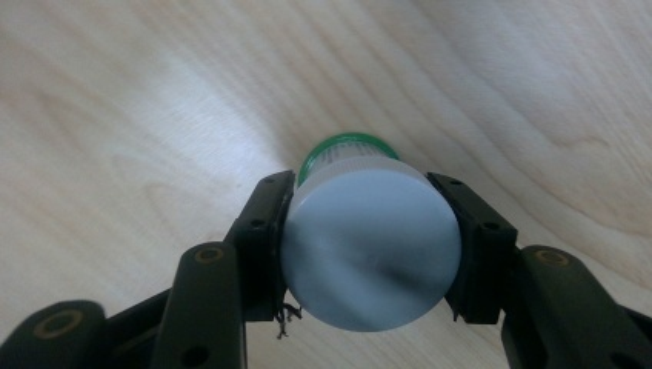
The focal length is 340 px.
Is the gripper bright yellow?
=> No, it's black.
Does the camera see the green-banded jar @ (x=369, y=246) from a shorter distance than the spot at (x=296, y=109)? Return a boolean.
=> True
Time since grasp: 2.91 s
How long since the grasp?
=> 2.91 s
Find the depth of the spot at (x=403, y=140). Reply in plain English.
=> Relative to the camera, the spot at (x=403, y=140) sits at a depth of 12.1 cm.
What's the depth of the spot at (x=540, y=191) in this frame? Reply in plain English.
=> The distance from the camera to the spot at (x=540, y=191) comes out to 12.7 cm.
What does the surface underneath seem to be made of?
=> Wood, or a wood-look laminate.
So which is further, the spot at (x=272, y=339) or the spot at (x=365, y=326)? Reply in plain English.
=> Given the spot at (x=272, y=339) and the spot at (x=365, y=326), the farther one from the lens is the spot at (x=272, y=339).
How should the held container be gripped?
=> Firmly by its sides, without squeezing too hard.
